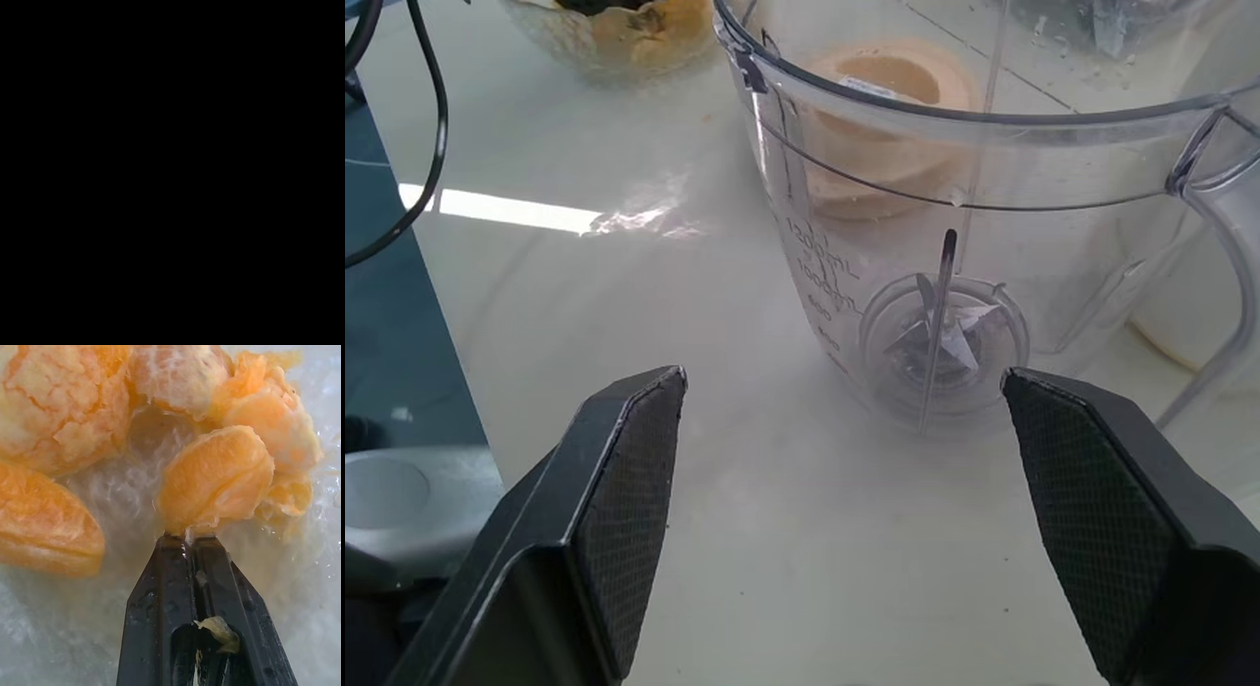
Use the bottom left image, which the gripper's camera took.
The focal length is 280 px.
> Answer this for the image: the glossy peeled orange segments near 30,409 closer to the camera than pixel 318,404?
yes
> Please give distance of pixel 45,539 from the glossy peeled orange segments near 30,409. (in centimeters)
3.3cm
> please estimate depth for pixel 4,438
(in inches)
2.8in
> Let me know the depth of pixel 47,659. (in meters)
0.105m
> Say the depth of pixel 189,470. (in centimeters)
8.0cm
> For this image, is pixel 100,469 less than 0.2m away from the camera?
yes
